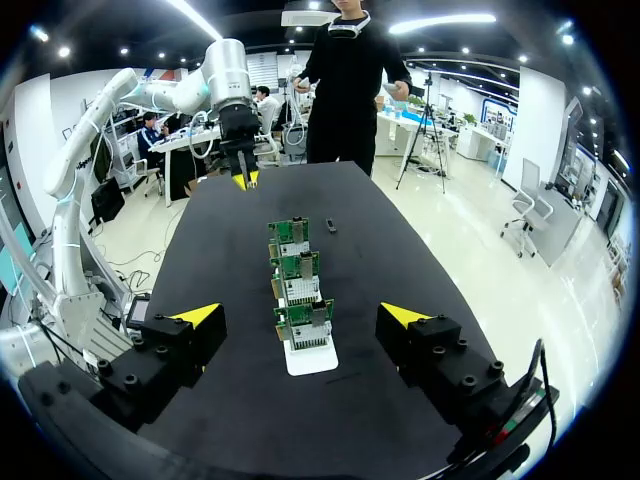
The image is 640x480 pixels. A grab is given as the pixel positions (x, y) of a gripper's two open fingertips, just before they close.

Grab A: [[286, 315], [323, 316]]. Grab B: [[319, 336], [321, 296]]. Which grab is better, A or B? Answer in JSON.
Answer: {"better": "B", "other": "too_narrow"}

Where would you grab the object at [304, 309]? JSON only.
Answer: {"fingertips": [[268, 316], [341, 317]]}

